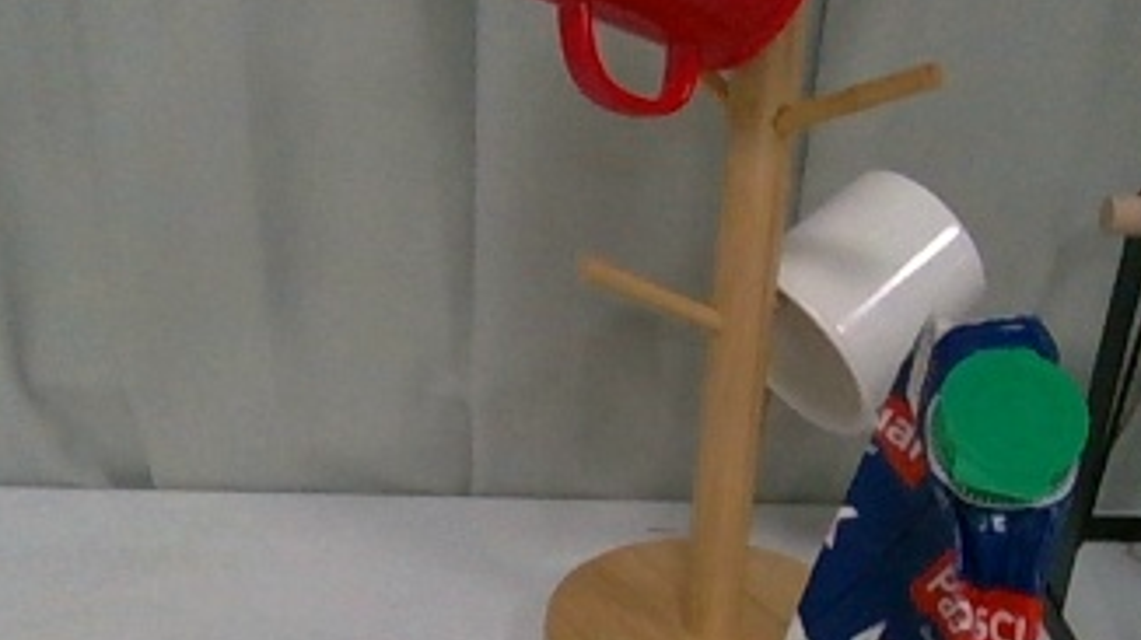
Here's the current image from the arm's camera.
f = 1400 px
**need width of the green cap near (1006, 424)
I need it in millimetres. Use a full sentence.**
The true width of the green cap near (1006, 424) is 30mm.

